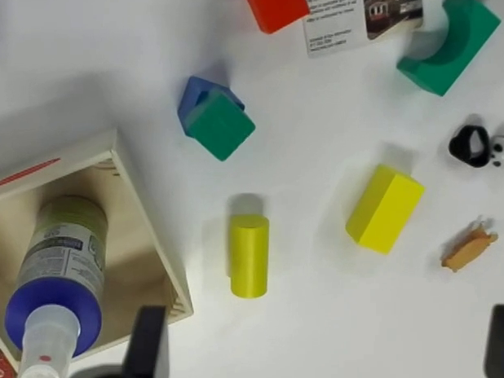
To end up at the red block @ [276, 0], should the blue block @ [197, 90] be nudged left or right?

Right

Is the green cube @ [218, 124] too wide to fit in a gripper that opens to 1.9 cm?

Yes

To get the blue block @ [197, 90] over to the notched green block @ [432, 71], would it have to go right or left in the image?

Right

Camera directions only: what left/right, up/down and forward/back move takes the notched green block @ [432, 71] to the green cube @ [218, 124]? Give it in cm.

Left: 14.6 cm, down: 5.0 cm, back: 6.9 cm

